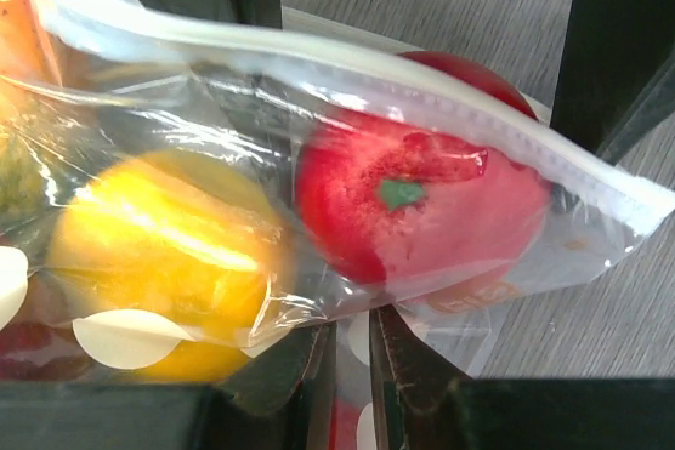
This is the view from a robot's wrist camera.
To slide the yellow fake fruit @ (171,235) until it touches the red fruit @ (410,209), which way, left or right, must the yellow fake fruit @ (171,235) be pushed as seen in the image?
right
In Hebrew reading order, which of the red fruit @ (410,209) or the yellow fake fruit @ (171,235) would be read last?
the yellow fake fruit
